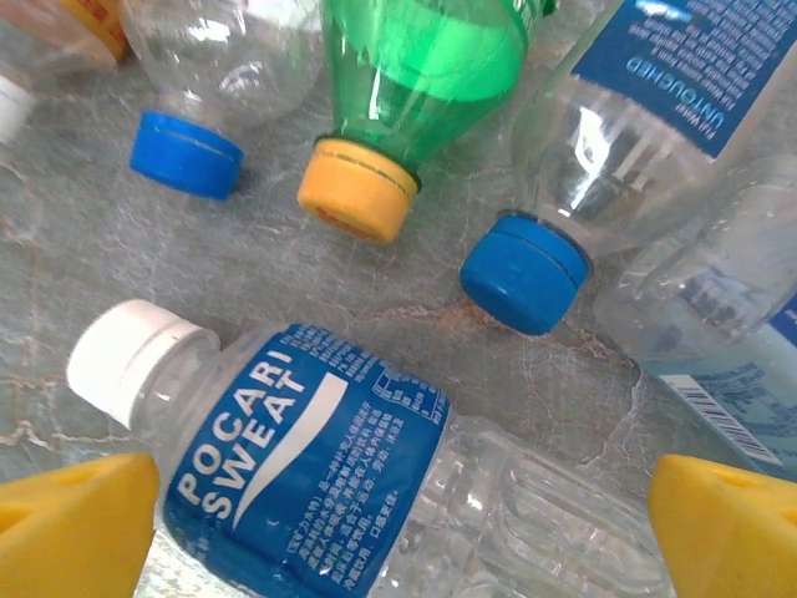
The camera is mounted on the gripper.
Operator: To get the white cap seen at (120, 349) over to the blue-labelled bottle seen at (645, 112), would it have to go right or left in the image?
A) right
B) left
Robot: A
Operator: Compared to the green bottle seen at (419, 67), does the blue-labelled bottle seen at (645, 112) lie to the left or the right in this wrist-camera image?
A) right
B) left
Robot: A
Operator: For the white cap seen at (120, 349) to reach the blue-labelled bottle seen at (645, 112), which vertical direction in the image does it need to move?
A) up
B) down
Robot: A
